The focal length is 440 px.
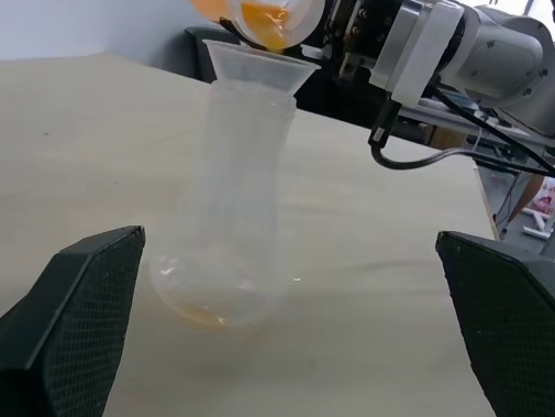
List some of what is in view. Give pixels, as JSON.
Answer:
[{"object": "see-through funnel", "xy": [256, 61]}, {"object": "bottle", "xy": [230, 216]}]

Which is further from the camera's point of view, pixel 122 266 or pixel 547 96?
pixel 547 96

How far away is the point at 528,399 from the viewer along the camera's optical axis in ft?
0.231

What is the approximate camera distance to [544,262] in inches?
3.00

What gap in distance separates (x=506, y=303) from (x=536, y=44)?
0.266m

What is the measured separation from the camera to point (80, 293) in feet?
0.217

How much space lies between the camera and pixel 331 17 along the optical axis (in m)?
0.261

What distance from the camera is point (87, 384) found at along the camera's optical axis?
0.068m

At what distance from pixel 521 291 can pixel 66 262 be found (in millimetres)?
77

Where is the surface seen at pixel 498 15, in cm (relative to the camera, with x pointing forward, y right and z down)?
(28.4, 14.2, -12.4)

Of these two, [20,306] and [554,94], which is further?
[554,94]

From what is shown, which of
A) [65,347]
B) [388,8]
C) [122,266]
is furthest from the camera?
[388,8]

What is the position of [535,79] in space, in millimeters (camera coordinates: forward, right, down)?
(289, 168, -84)

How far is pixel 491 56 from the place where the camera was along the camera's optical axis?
273mm

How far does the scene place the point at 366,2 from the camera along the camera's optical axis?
245 mm

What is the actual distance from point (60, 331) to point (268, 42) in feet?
0.694

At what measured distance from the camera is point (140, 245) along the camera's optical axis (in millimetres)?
100
